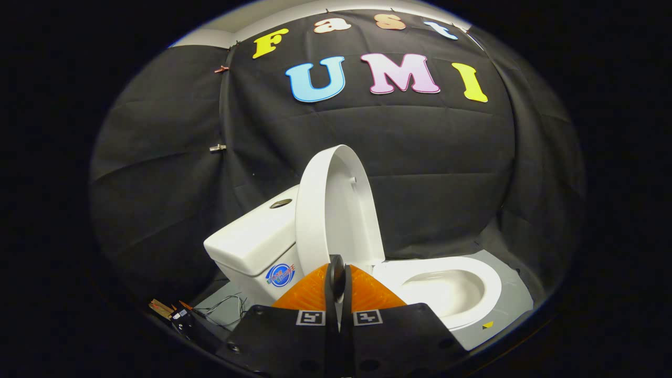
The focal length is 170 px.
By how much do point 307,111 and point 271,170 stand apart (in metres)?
0.402

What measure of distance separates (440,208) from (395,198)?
254 millimetres

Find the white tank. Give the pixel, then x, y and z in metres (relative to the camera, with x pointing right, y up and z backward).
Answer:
[255, 235], at (-0.104, -0.056, -0.187)

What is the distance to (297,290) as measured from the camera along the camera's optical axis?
0.324ft

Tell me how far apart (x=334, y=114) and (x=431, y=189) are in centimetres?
61.2

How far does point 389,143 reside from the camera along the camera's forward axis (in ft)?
2.324

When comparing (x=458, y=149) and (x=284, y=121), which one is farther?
(x=284, y=121)

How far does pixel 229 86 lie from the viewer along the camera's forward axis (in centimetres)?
71.3

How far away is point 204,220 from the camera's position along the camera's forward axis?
2.531 feet

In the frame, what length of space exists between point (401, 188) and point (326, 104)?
0.570 metres

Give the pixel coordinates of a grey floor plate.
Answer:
[507,302]

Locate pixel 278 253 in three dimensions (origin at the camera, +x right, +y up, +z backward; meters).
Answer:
(-0.075, -0.080, -0.188)

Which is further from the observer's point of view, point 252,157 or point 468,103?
point 252,157

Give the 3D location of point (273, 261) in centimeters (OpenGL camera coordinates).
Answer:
(-7.9, -8.9, -17.9)

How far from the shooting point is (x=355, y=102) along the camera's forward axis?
667 mm

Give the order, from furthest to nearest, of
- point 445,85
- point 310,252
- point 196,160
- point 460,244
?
point 460,244, point 196,160, point 445,85, point 310,252

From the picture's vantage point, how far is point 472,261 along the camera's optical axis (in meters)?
0.317

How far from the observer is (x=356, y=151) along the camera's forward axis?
2.457ft

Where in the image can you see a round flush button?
[280,203]

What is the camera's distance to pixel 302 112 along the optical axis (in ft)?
2.372
